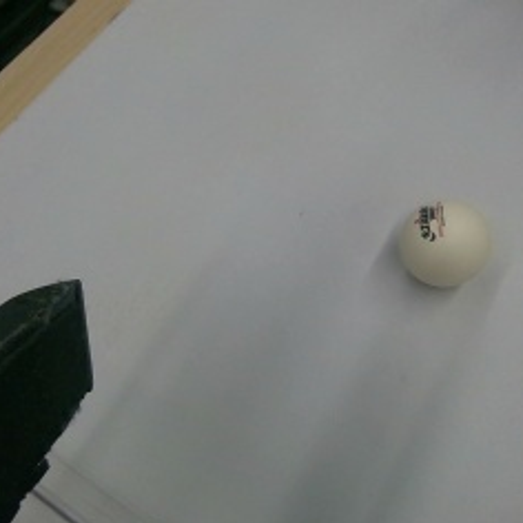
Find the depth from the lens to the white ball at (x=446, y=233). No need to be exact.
21 centimetres
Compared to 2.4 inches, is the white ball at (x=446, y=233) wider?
no
